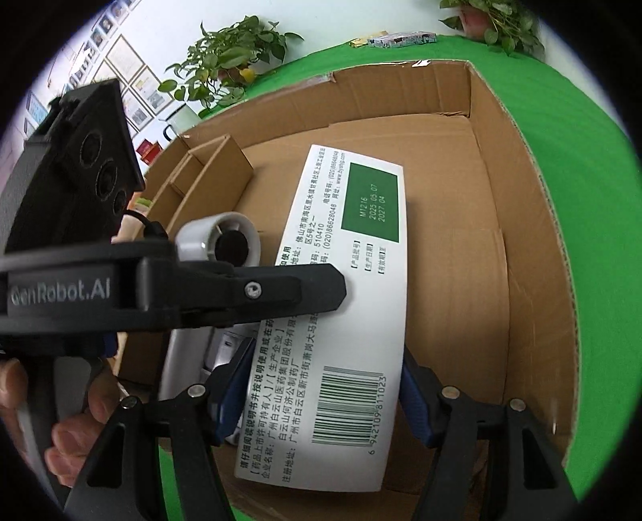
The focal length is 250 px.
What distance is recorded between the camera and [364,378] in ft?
0.304

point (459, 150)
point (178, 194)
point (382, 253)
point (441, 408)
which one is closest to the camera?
point (441, 408)

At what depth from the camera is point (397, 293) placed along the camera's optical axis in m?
0.108

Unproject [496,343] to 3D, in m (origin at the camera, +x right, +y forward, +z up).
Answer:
(0.092, 0.102, -0.037)

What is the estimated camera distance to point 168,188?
224 millimetres

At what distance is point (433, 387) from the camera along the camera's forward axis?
77 mm

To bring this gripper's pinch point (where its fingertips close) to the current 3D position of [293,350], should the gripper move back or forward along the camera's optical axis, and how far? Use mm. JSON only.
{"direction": "back", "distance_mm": 34}

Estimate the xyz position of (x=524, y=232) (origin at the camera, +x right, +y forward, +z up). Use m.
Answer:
(0.100, 0.089, 0.021)

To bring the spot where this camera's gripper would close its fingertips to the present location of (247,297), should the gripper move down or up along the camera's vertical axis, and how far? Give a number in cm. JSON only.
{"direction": "up", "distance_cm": 2.9}

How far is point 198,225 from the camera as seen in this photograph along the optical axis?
161 millimetres

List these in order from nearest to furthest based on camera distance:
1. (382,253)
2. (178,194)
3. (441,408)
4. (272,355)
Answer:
(441,408) < (272,355) < (382,253) < (178,194)

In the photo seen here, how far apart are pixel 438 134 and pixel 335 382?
0.224m

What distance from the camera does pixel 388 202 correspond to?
129mm

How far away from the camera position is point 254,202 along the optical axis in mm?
234

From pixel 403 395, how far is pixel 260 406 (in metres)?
0.059

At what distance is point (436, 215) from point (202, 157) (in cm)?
25.8

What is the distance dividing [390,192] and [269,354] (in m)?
0.108

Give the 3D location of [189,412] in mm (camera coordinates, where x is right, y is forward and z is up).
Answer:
(-42, 61, -44)

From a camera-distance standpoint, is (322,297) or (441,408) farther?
(322,297)

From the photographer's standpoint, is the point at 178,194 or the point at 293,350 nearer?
the point at 293,350

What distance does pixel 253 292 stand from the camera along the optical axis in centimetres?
8.2

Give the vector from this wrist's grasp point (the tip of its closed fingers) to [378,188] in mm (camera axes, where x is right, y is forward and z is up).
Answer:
(32, 4, 86)

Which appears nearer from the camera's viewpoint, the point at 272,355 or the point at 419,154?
the point at 272,355

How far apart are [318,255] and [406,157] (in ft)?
0.456

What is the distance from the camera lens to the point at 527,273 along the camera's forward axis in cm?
8.6

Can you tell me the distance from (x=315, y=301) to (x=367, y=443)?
6.4cm

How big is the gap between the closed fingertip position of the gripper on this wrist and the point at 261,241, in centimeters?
10.9
